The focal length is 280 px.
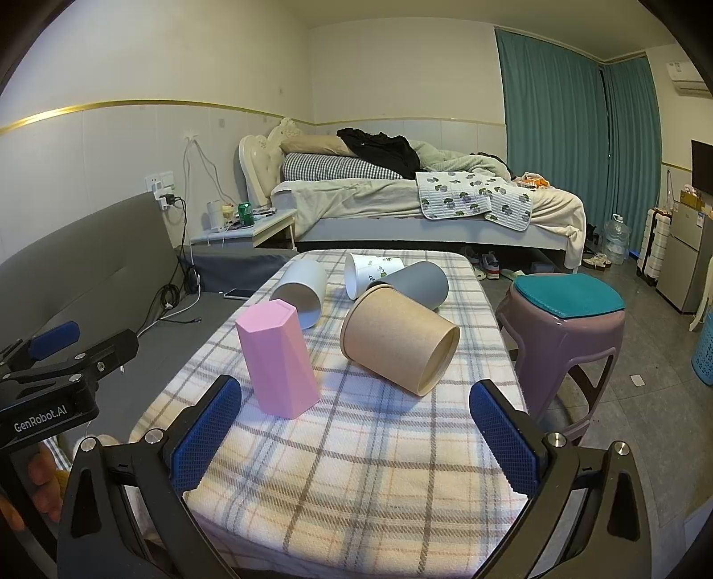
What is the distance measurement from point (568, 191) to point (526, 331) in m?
3.183

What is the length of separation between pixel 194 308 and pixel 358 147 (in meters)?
1.428

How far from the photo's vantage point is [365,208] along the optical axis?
1.497 m

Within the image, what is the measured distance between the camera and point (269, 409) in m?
0.235

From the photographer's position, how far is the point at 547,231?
1.298 m

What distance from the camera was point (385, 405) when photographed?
9.65 inches

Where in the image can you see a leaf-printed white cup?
[372, 272]

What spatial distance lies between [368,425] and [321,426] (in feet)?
0.138

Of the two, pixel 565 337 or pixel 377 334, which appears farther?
pixel 565 337

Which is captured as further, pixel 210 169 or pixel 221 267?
pixel 210 169

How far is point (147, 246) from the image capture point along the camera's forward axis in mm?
775

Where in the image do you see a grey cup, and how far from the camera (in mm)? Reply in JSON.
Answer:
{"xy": [419, 283], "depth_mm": 333}

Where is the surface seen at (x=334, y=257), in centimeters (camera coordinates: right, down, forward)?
(-4.7, -9.5, 61.3)

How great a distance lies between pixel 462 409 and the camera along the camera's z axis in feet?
0.750

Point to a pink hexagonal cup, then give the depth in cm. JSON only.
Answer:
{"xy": [279, 359], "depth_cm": 21.2}

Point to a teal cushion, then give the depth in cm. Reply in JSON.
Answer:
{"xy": [569, 295], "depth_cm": 47.3}

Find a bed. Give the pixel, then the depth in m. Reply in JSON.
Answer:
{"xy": [364, 202], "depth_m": 1.488}

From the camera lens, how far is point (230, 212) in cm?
134.1

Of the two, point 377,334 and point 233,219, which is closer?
point 377,334

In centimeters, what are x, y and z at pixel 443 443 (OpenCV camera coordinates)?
(7.3, 12.1, 19.9)

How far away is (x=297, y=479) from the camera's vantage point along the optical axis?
0.584ft

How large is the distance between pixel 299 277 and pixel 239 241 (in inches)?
35.77

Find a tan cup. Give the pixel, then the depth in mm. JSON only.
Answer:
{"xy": [399, 341], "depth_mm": 229}
